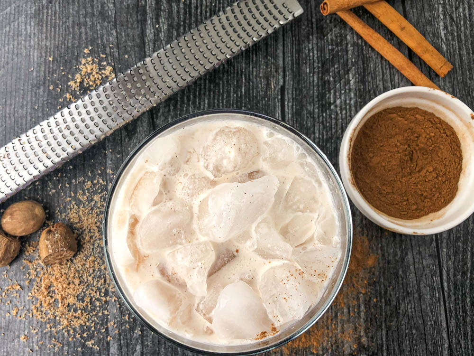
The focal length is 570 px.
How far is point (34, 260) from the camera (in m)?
0.25
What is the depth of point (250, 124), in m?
0.22
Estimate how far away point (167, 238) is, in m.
0.21
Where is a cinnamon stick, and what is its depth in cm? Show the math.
Position in the image: (386, 50)
Opposite edges: (341, 11), (438, 89)
Apparent size = √((438 − 341)² + (89 − 11)²) = 124 px
Real size ≈ 5.6 cm
Distance = focal length × real size / apparent size = 570 × 5.6 / 124 = 25.7 cm
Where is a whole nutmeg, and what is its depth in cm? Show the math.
Position in the image: (57, 244)
Opposite edges: (45, 264), (67, 227)
Apparent size = √((67 − 45)² + (264 − 227)²) = 43 px
Real size ≈ 1.8 cm
Distance = focal length × real size / apparent size = 570 × 1.8 / 43 = 23.9 cm
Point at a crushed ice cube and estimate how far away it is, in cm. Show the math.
Position in the image: (234, 207)
Opposite edges: (200, 229), (277, 181)
Apparent size = √((277 − 200)² + (229 − 181)²) = 91 px
Real size ≈ 3.2 cm
Distance = focal length × real size / apparent size = 570 × 3.2 / 91 = 20.0 cm
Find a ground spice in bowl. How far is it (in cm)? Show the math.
Position in the image: (406, 162)
Opposite edges: (367, 120), (447, 204)
Apparent size = √((447 − 367)² + (204 − 120)²) = 116 px
Real size ≈ 5.0 cm
Distance = focal length × real size / apparent size = 570 × 5.0 / 116 = 24.6 cm
